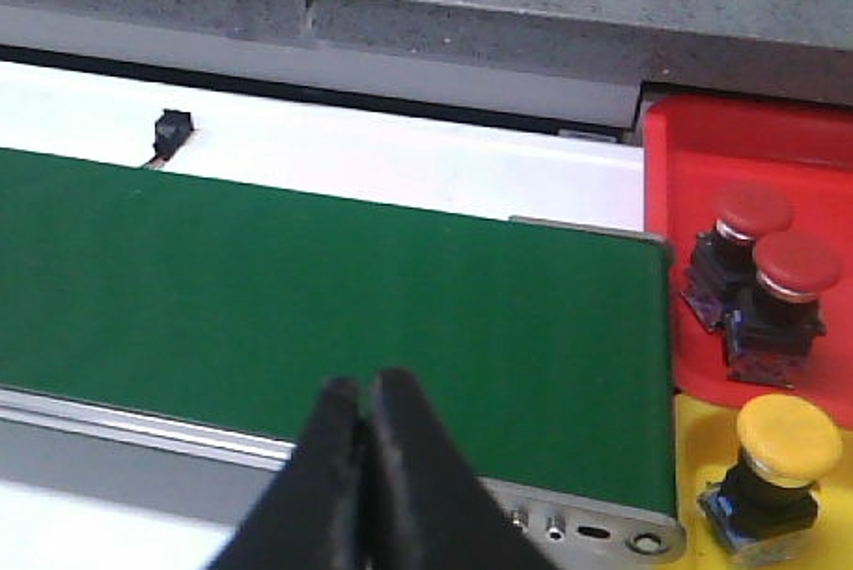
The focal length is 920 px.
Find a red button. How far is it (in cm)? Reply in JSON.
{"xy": [751, 208], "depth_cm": 44.9}
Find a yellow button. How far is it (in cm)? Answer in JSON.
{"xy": [788, 436], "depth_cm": 35.0}
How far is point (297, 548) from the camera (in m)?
0.075
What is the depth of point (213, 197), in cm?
47.4
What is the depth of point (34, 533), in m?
0.409
